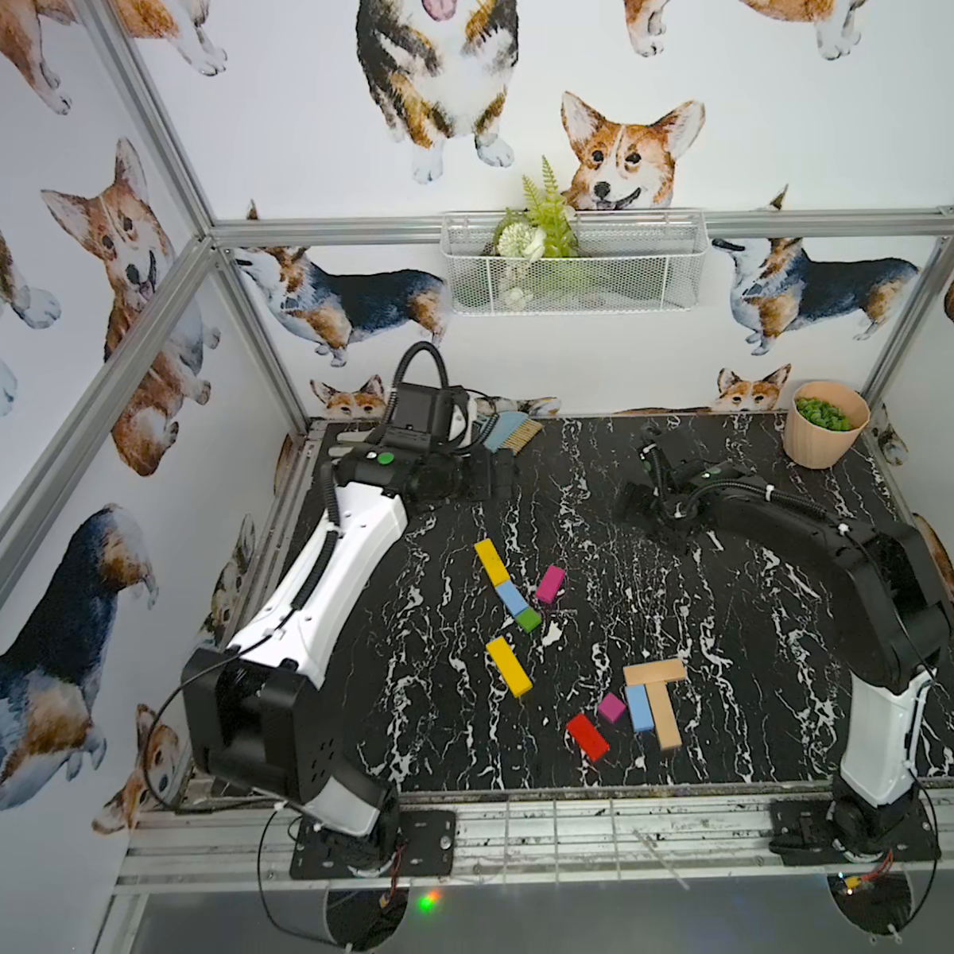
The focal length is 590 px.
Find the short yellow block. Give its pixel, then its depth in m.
(486, 554), 1.026 m
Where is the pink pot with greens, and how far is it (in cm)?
(824, 420), 107.4 cm
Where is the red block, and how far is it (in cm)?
(590, 738), 83.4 cm
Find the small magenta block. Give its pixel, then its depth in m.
(612, 707), 0.861 m
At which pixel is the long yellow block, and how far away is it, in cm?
(513, 674), 89.2 cm
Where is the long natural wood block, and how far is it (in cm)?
(650, 672), 90.4 cm
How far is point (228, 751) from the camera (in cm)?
44.5
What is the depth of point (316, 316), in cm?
107.9
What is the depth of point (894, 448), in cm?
119.6
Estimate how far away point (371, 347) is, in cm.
114.1
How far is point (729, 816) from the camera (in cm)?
78.2
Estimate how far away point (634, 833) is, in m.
0.767
